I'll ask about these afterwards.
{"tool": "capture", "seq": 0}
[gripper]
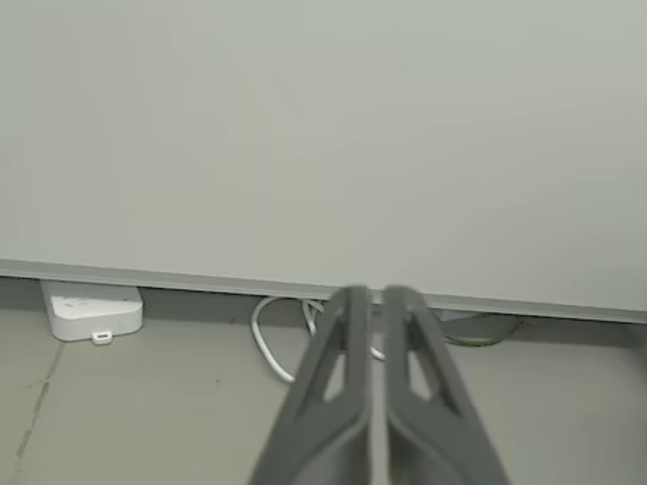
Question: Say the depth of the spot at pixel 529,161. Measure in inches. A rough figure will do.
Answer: The spot at pixel 529,161 appears at a camera distance of 29 inches.

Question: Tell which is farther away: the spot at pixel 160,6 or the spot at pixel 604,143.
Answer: Seen from the camera, of the spot at pixel 160,6 and the spot at pixel 604,143 the further one is the spot at pixel 604,143.

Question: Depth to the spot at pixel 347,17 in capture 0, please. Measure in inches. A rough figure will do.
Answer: From where the picture was taken, the spot at pixel 347,17 in capture 0 is about 25 inches away.

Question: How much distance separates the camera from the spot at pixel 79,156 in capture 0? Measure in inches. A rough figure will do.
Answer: The camera's distance to the spot at pixel 79,156 in capture 0 comes out to 27 inches.

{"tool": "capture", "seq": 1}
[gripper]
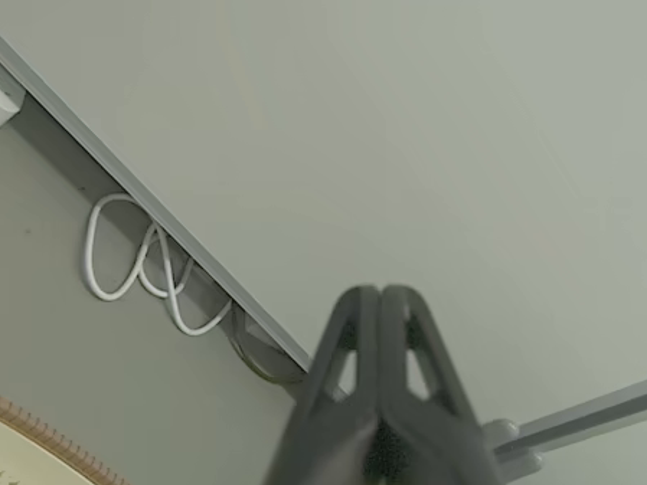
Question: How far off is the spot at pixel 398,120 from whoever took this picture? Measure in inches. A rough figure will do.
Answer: The camera is separated from the spot at pixel 398,120 by 27 inches.

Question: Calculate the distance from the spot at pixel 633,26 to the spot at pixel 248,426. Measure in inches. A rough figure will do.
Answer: A string stretched from the spot at pixel 633,26 to the spot at pixel 248,426 would measure 24 inches.

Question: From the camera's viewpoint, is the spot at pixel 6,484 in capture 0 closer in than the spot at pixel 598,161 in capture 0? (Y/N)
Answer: Y

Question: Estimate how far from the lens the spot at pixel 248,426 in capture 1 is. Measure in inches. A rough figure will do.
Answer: The spot at pixel 248,426 in capture 1 appears at a camera distance of 34 inches.

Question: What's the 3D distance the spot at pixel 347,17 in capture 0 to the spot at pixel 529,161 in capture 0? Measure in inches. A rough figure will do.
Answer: The spot at pixel 347,17 in capture 0 and the spot at pixel 529,161 in capture 0 sit about 10 inches from each other.

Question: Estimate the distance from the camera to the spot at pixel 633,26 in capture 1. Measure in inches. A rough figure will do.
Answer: The estimated depth of the spot at pixel 633,26 in capture 1 from the camera is 23 inches.

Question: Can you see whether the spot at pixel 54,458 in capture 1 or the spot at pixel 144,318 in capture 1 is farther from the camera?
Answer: From the camera's viewpoint, the farther of the spot at pixel 54,458 in capture 1 and the spot at pixel 144,318 in capture 1 is the spot at pixel 144,318 in capture 1.

